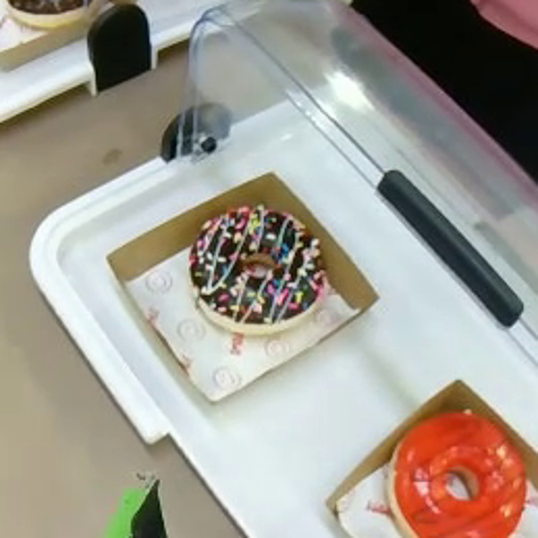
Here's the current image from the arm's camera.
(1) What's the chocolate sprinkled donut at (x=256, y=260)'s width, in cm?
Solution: 8.8
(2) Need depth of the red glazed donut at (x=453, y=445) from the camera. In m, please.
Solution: 0.467
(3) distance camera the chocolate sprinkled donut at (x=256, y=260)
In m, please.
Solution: 0.512
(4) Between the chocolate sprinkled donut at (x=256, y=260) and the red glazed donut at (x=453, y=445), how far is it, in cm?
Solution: 18.2
